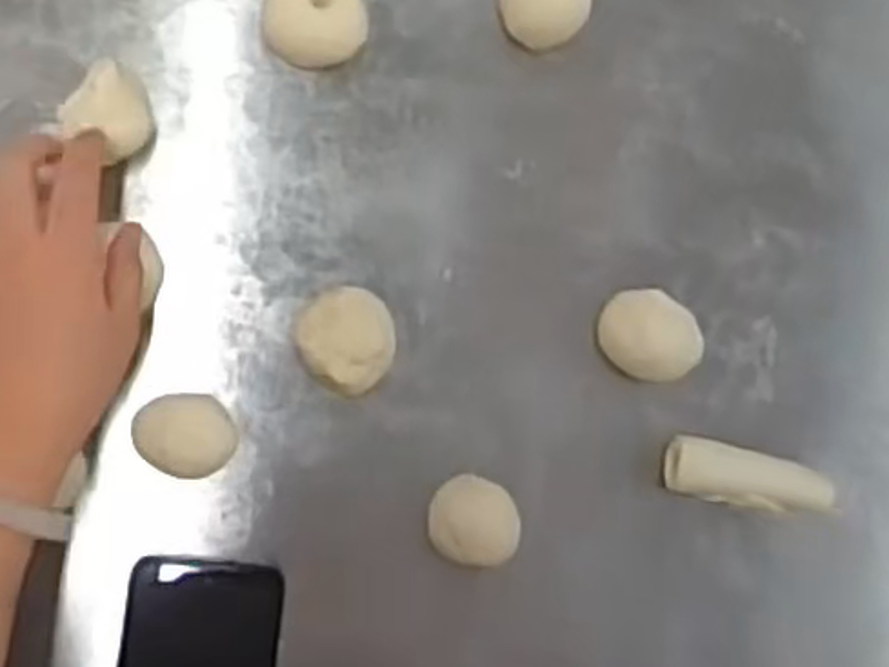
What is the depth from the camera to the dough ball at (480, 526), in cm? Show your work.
Edges: (426, 520), (521, 520)
Physical size across the view ~ 4.9 cm
Apparent size = 521 - 426 = 95 px
Focal length ~ 1160 px
Distance = focal length * physical size / apparent size = 1160 * 4.9 / 95 = 59.8 cm
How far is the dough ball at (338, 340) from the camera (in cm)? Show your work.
Edges: (345, 285), (346, 395)
Physical size across the view ~ 5.7 cm
Apparent size = sqrt((346 - 345)**2 + (395 - 285)**2) = 110 px
Distance = focal length * physical size / apparent size = 1160 * 5.7 / 110 = 60.1 cm
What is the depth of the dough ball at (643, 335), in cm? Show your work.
Edges: (595, 335), (703, 336)
Physical size across the view ~ 5.8 cm
Apparent size = sqrt((703 - 595)**2 + (336 - 335)**2) = 108 px
Distance = focal length * physical size / apparent size = 1160 * 5.8 / 108 = 62.3 cm
